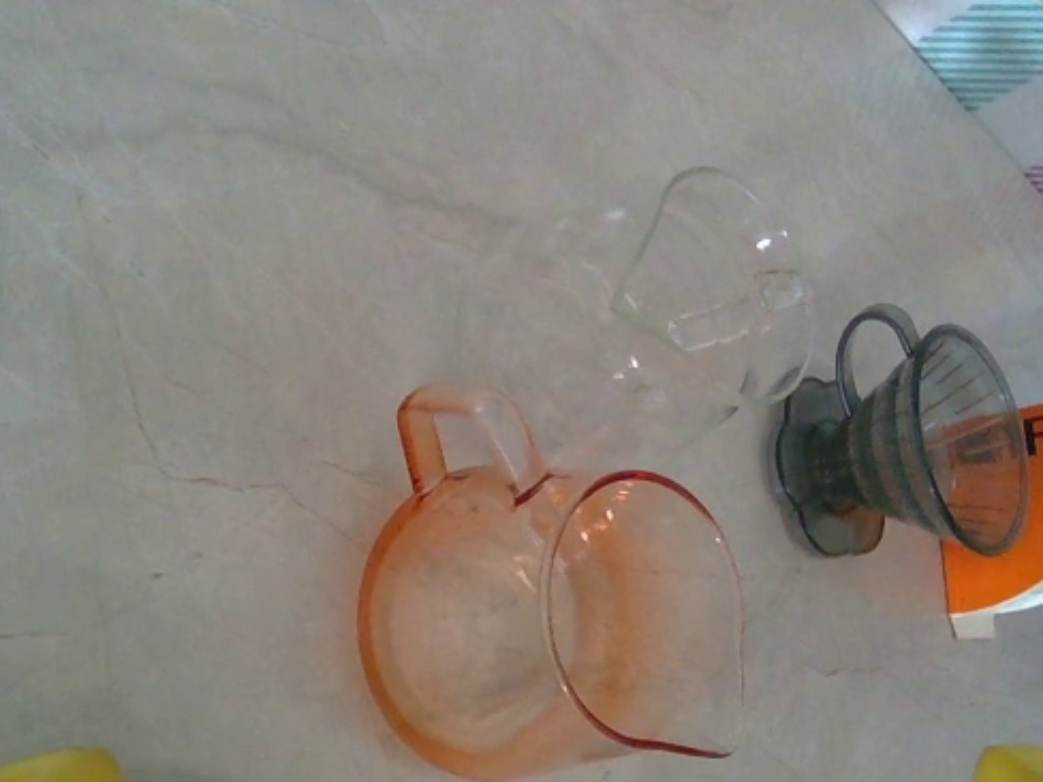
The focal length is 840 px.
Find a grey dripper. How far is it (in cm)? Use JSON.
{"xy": [920, 443], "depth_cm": 35.0}
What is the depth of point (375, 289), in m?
0.293
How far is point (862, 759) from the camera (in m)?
0.418
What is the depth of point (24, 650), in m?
0.211
